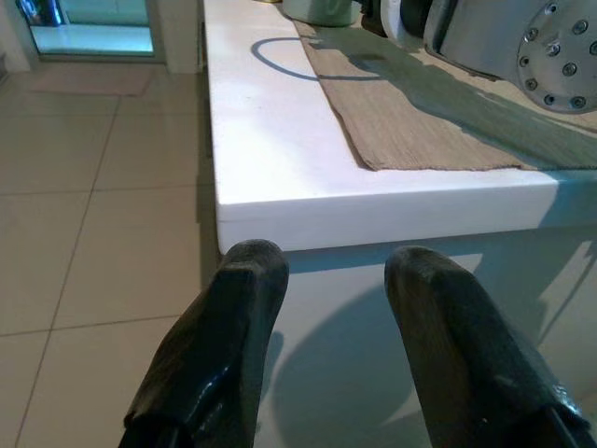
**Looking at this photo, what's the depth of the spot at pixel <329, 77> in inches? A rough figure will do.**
It's about 11 in away.

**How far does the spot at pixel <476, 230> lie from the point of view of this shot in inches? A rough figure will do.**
That's 9 in.

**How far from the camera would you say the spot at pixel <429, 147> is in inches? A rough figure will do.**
8 in or so.

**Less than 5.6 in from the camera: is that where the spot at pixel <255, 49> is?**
no

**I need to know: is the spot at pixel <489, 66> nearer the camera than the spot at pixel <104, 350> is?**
yes

